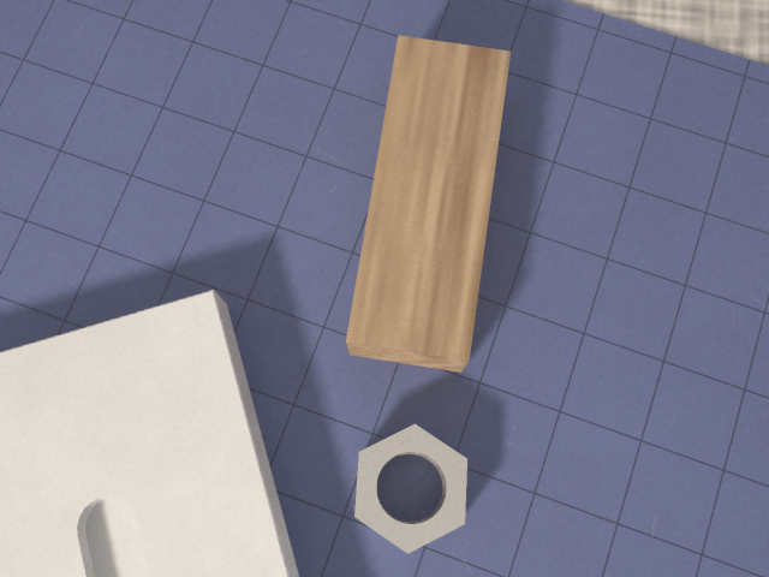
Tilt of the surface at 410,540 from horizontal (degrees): 0 deg
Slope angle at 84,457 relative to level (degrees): 0 deg
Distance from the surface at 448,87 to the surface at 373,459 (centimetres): 11.8 cm
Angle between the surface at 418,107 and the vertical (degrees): 90 deg
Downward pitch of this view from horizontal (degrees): 77 deg
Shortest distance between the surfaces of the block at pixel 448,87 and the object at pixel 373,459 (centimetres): 2.0 cm
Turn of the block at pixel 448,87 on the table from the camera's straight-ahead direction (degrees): 9 deg
